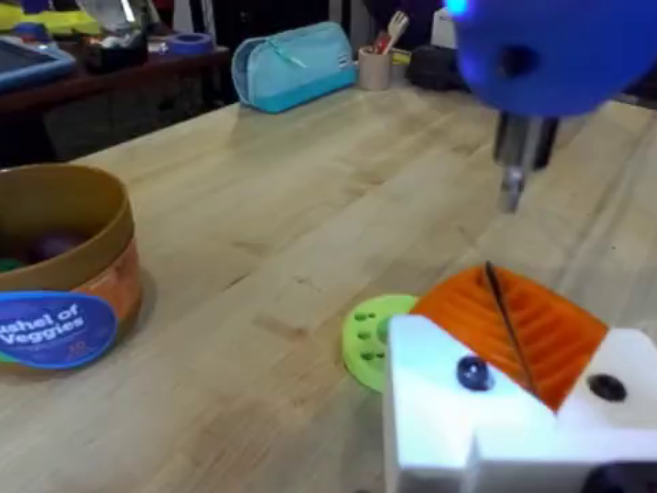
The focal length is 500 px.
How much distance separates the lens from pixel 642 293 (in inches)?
17.14

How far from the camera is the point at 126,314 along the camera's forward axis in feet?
1.250

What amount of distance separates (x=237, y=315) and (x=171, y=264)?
0.317 feet

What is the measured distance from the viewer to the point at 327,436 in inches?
12.78

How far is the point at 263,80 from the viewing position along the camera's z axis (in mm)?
747

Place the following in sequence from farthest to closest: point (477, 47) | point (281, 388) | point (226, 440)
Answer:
point (281, 388), point (226, 440), point (477, 47)

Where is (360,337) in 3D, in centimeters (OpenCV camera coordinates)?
(2.4, 6.8, 37.3)

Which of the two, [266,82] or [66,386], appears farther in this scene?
[266,82]

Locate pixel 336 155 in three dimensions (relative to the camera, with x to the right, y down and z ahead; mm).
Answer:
(11, -119, 656)

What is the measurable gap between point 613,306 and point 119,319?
40.6cm

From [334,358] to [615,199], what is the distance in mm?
414

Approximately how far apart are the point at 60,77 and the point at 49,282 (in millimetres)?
1084

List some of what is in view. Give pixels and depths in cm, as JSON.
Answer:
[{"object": "blue pouch", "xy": [297, 62], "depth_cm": 77.8}, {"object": "orange bucket", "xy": [34, 267], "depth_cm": 30.7}]

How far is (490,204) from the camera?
21.97 inches

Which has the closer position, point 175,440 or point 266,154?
point 175,440

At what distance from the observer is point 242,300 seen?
431 mm

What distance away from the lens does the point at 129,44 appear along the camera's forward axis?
126.4 centimetres

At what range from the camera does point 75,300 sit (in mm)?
333
